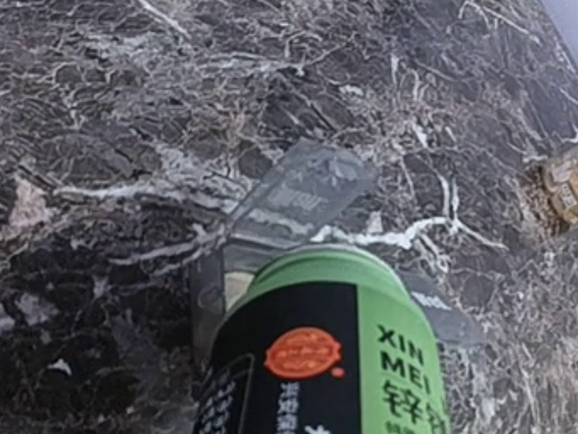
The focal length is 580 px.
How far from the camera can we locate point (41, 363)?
134 mm

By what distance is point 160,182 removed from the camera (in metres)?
0.179

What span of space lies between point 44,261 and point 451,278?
17.7 cm

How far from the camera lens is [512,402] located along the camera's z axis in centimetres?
24.8

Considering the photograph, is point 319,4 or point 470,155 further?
point 470,155

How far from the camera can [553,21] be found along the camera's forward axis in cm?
64.0

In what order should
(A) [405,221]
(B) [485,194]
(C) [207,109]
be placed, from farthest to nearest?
(B) [485,194] → (A) [405,221] → (C) [207,109]

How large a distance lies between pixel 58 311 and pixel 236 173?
0.082m

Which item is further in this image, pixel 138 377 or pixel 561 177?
pixel 561 177

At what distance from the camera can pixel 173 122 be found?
0.191 metres

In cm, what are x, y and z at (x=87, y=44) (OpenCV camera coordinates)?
(-6.8, -5.8, 18.2)

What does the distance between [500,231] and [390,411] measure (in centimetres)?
24.0

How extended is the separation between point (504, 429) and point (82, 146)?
20.8 cm

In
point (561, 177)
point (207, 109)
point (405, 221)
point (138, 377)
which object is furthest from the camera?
point (561, 177)

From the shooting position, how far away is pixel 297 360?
0.305ft

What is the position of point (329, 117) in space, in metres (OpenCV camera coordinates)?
(0.017, -0.042, 0.246)

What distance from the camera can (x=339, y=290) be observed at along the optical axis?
10.9 centimetres

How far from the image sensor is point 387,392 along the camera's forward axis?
87mm

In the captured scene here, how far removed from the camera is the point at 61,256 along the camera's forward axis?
14.9cm

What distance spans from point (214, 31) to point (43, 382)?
150mm

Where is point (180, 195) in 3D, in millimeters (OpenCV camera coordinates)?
(-34, -7, 182)

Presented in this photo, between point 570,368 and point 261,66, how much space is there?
0.234 meters

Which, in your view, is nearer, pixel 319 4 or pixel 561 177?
pixel 319 4
